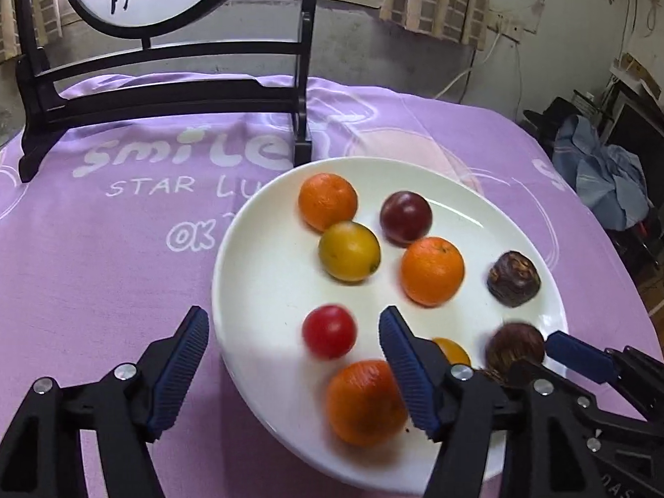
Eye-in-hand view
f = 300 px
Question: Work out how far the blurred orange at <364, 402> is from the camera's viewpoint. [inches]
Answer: 4.5 inches

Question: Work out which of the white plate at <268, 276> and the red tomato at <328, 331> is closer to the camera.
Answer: The red tomato

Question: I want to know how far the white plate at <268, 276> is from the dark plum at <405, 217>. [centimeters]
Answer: 10.4 centimeters

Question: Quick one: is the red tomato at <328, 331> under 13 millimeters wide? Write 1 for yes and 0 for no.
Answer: 0

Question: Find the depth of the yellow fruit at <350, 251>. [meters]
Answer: 0.179 meters

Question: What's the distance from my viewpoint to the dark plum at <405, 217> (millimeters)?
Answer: 206 millimeters

